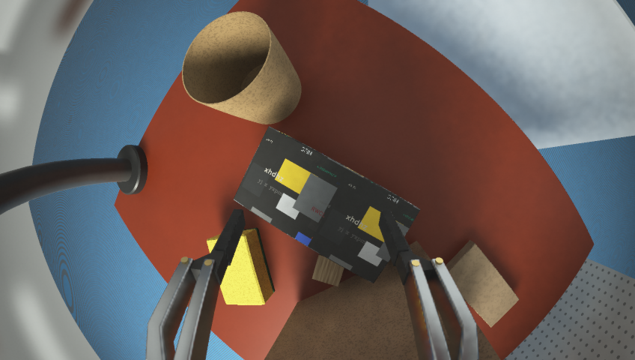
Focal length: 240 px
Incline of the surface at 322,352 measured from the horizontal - 90°
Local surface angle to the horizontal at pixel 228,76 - 87°
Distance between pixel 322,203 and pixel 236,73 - 7.9 inches
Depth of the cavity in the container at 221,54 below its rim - 4.3 inches
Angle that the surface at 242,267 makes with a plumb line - 90°
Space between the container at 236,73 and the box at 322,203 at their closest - 0.9 inches
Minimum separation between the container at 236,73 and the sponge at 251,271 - 5.2 inches
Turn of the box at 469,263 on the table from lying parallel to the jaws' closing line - 43°
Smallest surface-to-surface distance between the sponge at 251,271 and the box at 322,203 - 1.8 inches
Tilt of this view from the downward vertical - 11°
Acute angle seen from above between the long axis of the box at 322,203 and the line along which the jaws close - 28°
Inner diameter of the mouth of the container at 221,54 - 3.7 inches
